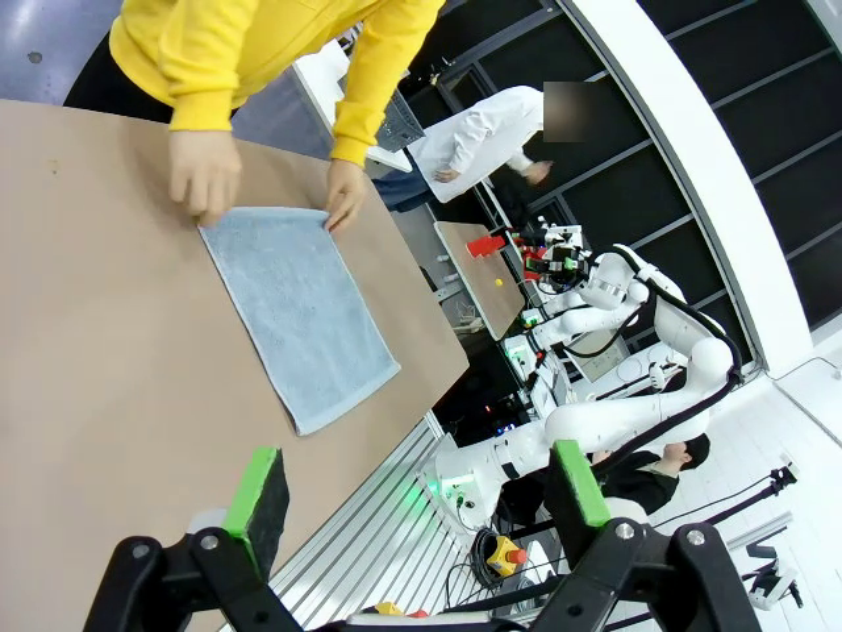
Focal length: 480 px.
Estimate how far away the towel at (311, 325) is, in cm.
73.3
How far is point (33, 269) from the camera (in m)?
0.33
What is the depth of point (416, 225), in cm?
380.1
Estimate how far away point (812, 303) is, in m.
3.37
